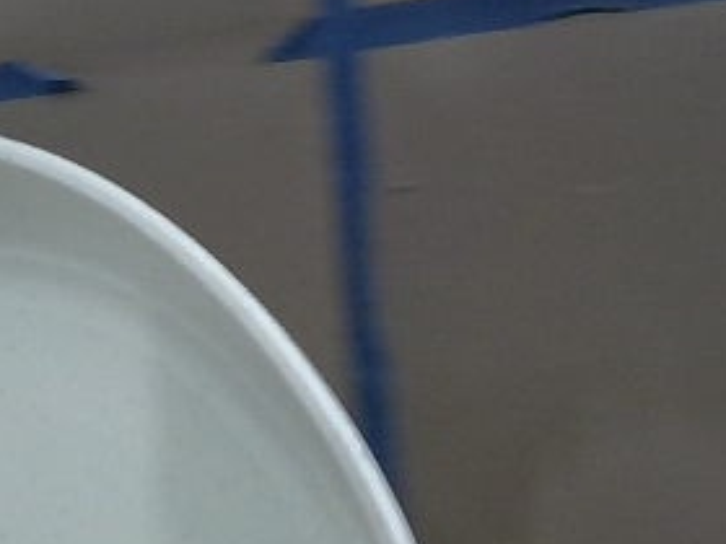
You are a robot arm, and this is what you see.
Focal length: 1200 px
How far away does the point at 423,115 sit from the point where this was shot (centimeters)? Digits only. 28.3
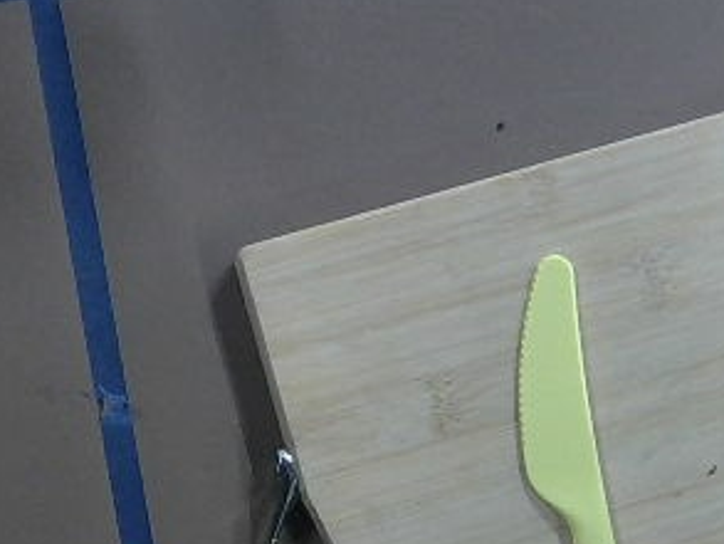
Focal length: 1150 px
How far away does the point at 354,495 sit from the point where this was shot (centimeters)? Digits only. 34.7
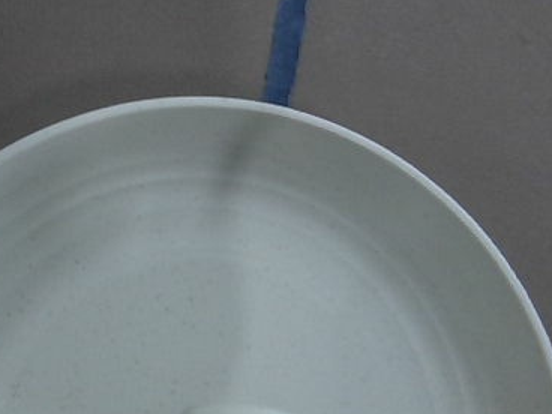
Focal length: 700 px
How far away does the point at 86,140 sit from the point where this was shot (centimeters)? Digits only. 18.4
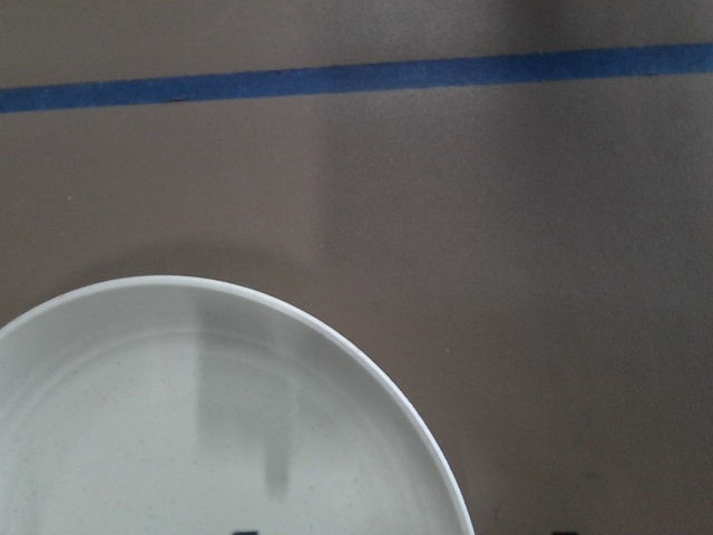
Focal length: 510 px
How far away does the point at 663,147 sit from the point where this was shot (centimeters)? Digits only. 17.4
